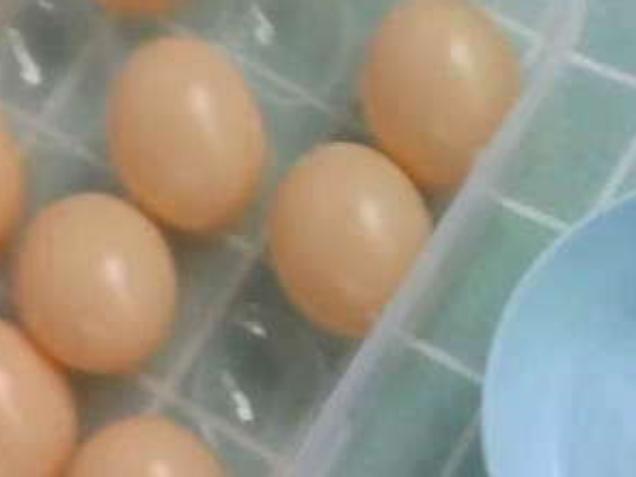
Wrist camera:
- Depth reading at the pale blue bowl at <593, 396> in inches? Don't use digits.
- Thirteen inches.
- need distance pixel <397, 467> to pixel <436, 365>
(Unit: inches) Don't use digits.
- One inch.
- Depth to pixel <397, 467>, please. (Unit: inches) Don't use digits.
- Fourteen inches.
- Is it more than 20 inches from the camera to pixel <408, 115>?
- No.
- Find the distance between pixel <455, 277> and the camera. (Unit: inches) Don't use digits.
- Fourteen inches.
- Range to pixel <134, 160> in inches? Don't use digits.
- Fourteen inches.
